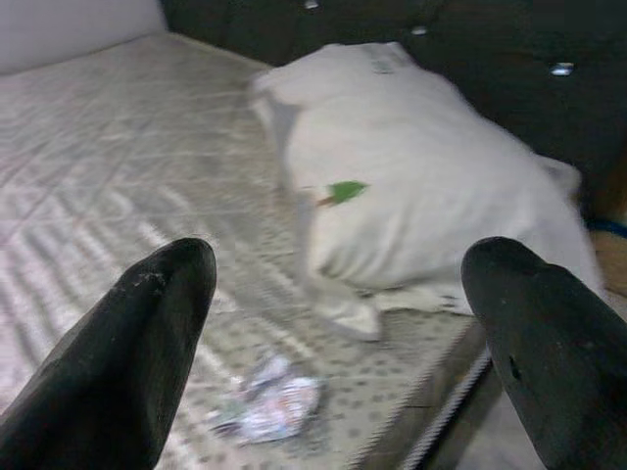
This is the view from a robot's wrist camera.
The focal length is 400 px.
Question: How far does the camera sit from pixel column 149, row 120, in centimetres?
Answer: 85.9 centimetres.

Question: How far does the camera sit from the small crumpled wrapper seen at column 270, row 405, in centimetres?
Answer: 37.5 centimetres.

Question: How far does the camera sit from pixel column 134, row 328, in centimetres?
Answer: 6.2 centimetres.

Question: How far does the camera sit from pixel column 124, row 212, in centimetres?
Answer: 63.3 centimetres.

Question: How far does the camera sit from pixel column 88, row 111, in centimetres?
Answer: 90.2 centimetres.

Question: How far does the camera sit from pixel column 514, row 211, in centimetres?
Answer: 44.5 centimetres.

